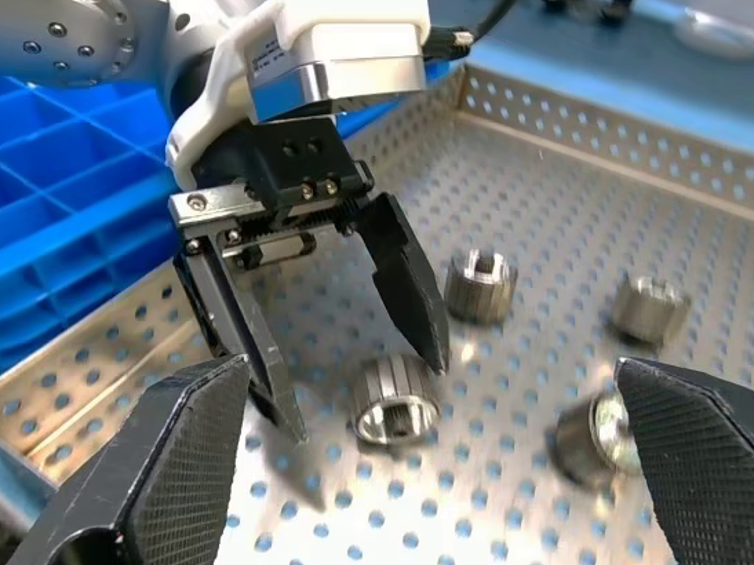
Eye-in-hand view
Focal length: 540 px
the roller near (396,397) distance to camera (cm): 22
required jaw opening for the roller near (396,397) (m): 0.04
